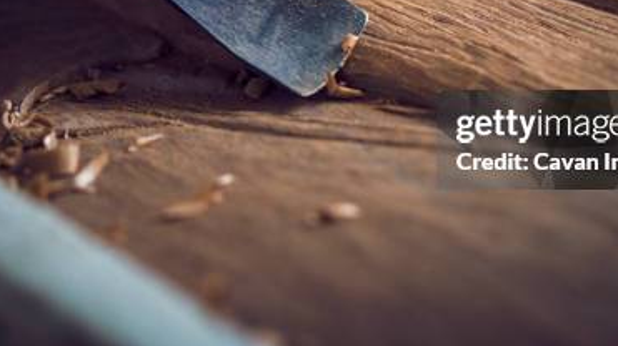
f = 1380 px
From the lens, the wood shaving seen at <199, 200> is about 22 cm away.
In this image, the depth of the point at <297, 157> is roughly 23 cm.
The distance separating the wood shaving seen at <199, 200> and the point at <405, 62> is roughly 5 cm.
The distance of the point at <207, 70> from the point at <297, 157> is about 4 cm.
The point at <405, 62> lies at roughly 25 cm from the camera.
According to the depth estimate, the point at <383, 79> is 24 cm from the camera.
